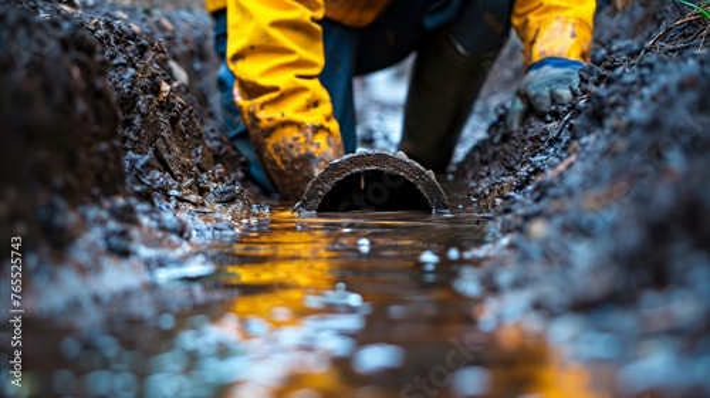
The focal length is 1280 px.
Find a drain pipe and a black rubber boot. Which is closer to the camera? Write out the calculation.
Drain pipe: at (372, 185), depth ≈ 189.4 cm
Black rubber boot: at (440, 100), depth ≈ 260.4 cm
Compare the depths: 189.4 < 260.4
Answer: drain pipe
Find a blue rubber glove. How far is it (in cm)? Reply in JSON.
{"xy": [544, 88], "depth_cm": 213.4}
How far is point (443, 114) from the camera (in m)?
2.615
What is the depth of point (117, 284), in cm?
134.6
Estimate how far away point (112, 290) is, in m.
1.336
